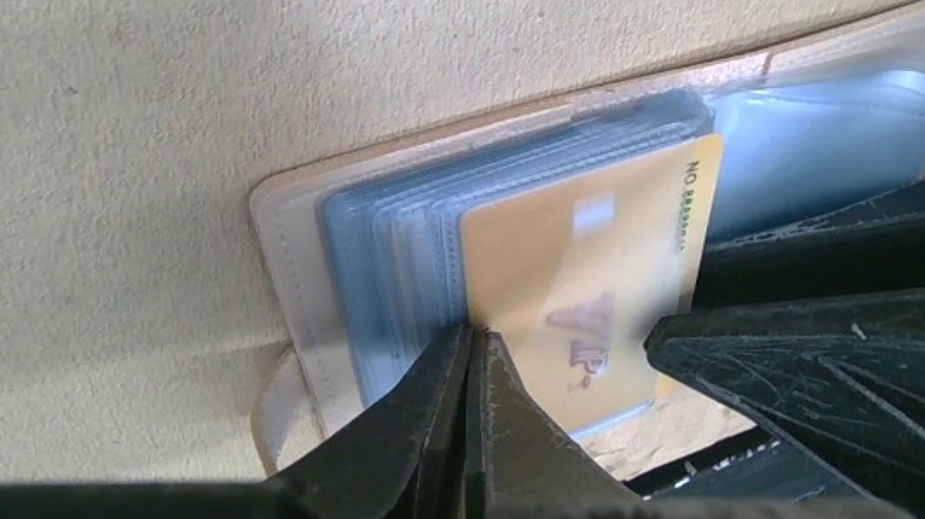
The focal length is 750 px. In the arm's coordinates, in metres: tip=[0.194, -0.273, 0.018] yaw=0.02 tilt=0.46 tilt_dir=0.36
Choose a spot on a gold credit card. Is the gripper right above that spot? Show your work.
Gold credit card: at (582, 251)
Going straight down, the gripper lands at: (444, 294)
Offset right in the picture ~ 0.025 m
Offset up in the picture ~ 0.014 m
Picture right, in the arm's axes = (cos(yaw), sin(yaw)) = (cos(0.02), sin(0.02)) = (1.000, 0.020)
Picture up, in the arm's axes = (-sin(yaw), cos(yaw)) = (-0.020, 1.000)
Move = offset right * picture right + offset up * picture up = 0.025 * (1.000, 0.020) + 0.014 * (-0.020, 1.000) = (0.025, 0.015) m
Target = tip + move = (0.194, -0.273) + (0.025, 0.015) = (0.219, -0.258) m
Distance to move = sqrt(0.025**2 + 0.015**2) = 0.029 m
Lined up (within 0.02 m)? 0.029 >= 0.02, so no
